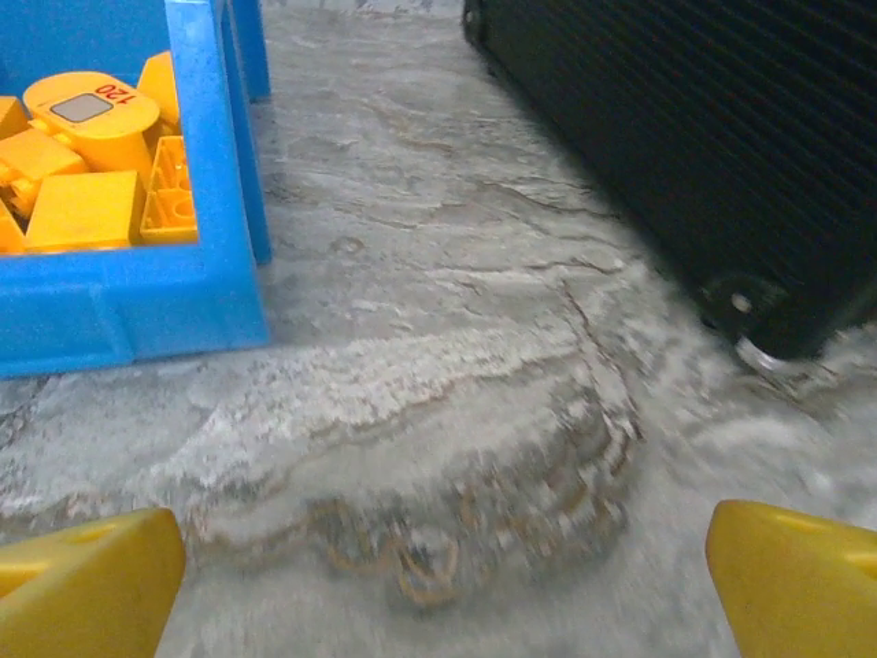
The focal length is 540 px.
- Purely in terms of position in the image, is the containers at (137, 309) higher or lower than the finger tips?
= Higher.
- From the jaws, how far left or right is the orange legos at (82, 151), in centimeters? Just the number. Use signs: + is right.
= -14.5
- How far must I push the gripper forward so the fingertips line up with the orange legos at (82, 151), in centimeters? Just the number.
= 15.5
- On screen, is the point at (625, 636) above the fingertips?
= No.
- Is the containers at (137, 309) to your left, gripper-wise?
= Yes.
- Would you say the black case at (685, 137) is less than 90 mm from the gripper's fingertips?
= No.
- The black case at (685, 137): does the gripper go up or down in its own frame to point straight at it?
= up
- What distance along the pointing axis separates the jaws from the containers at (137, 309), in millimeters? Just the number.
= 66
